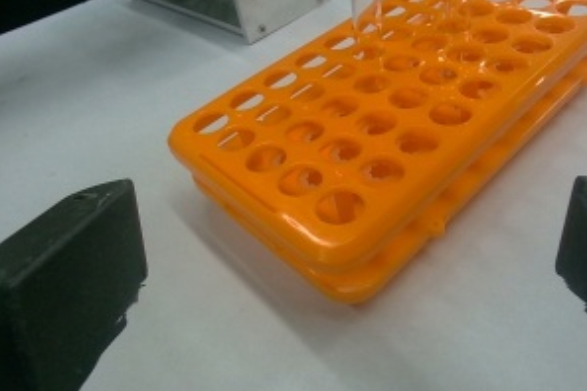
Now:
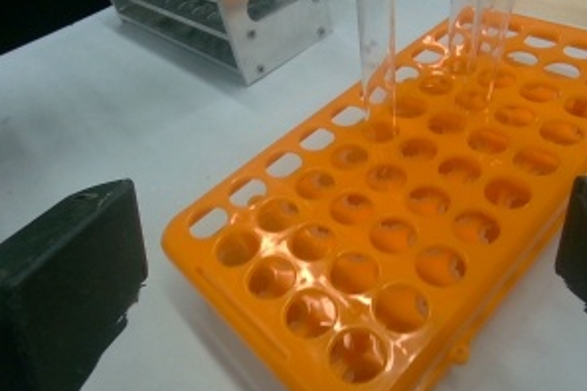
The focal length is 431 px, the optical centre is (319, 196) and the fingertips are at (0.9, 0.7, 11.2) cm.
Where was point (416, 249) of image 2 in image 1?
[396, 132]
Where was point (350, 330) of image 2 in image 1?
[335, 191]
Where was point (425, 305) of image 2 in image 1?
[402, 169]
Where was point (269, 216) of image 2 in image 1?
[266, 116]
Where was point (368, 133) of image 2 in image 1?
[358, 53]
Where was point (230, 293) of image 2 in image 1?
[228, 170]
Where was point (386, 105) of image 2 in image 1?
[374, 34]
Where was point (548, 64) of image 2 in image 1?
out of view
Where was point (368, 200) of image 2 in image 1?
[355, 101]
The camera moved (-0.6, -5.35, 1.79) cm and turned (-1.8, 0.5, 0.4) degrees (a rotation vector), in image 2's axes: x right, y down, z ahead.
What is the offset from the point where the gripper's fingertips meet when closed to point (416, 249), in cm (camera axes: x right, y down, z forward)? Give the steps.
Match in image 1: (396, 132)
Lens distortion: small
Without the rotation = (396, 132) rotated by (1.8, -0.5, -0.4) degrees = (392, 118)
Shift in y = 118 - 249 = -131 px
Pixels from centre = 118 - 196 = -78 px
Depth = (focal length * move down - pixels from centre * move ahead) / shift = (431 * (-5.35) - (-78) * 1.79) / (-131) = (-2305.85 - (-139.62)) / (-131) = -2166.23 / (-131) = 16.5 cm
Right of the camera = (x - centre x) * depth / focal length = (416 - 319) * 16.5 / 431 = 3.7 cm
Down from the camera = (y - centre y) * depth / focal length = (249 - 196) * 16.5 / 431 = 2.0 cm
Offset = (right, down, depth) - fingertips = (3.7, 2.0, 16.5) - (0.9, 0.7, 11.2) = (2.8, 1.3, 5.3) cm
Would the fingertips close on that exact spot? no
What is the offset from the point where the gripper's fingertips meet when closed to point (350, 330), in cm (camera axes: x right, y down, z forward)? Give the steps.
Match in image 1: (335, 191)
Lens distortion: small
Without the rotation = (335, 191) rotated by (1.8, -0.5, -0.4) degrees = (331, 177)
Shift in y = 177 - 330 = -153 px
Pixels from centre = 177 - 196 = -19 px
Depth = (focal length * move down - pixels from centre * move ahead) / shift = (431 * (-5.35) - (-19) * 1.79) / (-153) = (-2305.85 - (-34.01)) / (-153) = -2271.84 / (-153) = 14.8 cm
Right of the camera = (x - centre x) * depth / focal length = (350 - 319) * 14.8 / 431 = 1.1 cm
Down from the camera = (y - centre y) * depth / focal length = (330 - 196) * 14.8 / 431 = 4.6 cm
Offset = (right, down, depth) - fingertips = (1.1, 4.6, 14.8) - (0.9, 0.7, 11.2) = (0.2, 3.9, 3.6) cm
Would the fingertips close on that exact spot? no
